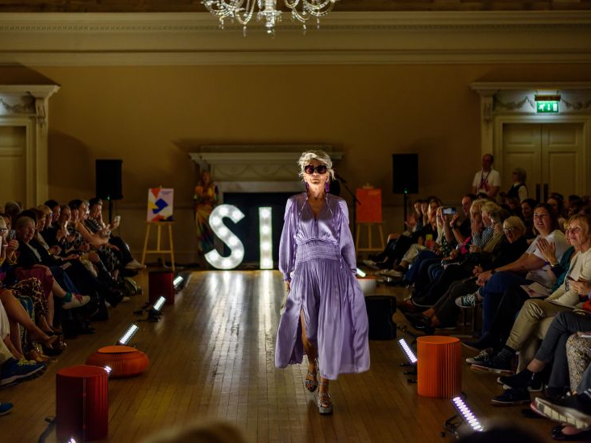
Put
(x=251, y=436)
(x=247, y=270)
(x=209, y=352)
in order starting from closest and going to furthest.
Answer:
(x=251, y=436) < (x=209, y=352) < (x=247, y=270)

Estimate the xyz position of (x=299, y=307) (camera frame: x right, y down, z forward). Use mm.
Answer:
(23, 500, 5012)

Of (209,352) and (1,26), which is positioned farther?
(1,26)

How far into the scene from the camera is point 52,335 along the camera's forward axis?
21.8 ft

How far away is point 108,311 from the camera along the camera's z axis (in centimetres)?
857

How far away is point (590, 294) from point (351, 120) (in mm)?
9372

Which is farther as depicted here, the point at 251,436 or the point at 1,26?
the point at 1,26

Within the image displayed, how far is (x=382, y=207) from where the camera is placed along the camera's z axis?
14047mm

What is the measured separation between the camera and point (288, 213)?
5137 millimetres

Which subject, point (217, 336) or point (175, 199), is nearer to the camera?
point (217, 336)

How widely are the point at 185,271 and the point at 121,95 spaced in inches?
121

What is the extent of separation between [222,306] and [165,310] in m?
0.66

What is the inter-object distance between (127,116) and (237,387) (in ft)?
30.0

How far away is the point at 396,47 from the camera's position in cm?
1381

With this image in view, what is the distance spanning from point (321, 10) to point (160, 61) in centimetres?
269

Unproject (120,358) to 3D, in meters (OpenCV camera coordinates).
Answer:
(-1.15, 0.91, 5.67)

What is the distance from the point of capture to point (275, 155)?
13483 mm

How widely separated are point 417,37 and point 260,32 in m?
2.51

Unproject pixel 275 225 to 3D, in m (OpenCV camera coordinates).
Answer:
(-0.32, 0.07, 13.68)

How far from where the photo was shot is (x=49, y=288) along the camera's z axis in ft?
22.1

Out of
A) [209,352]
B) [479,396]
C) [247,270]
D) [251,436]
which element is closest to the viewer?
[251,436]

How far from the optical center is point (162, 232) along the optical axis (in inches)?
553

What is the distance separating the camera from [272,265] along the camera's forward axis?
13155 mm
